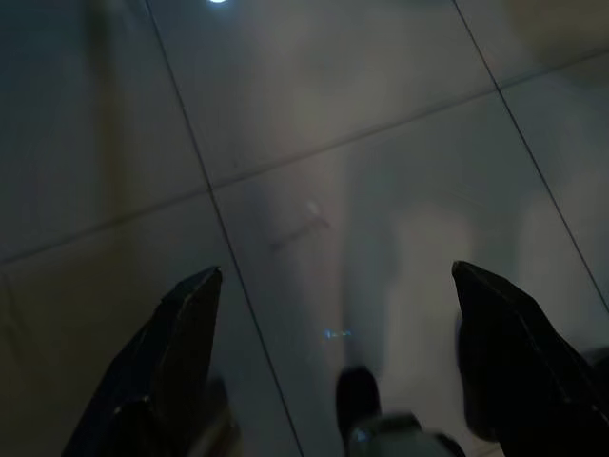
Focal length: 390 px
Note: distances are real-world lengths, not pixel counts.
- Please compute the straight-line distance between pixel (540, 154) and pixel (124, 96).
- 862 mm
- pixel (124, 96) vs pixel (208, 344), which is further away
- pixel (124, 96)
- Estimate the camera's range to pixel (424, 68).
- 793 mm
- How far is pixel (282, 360) from where the picture was taken?
- 648 mm
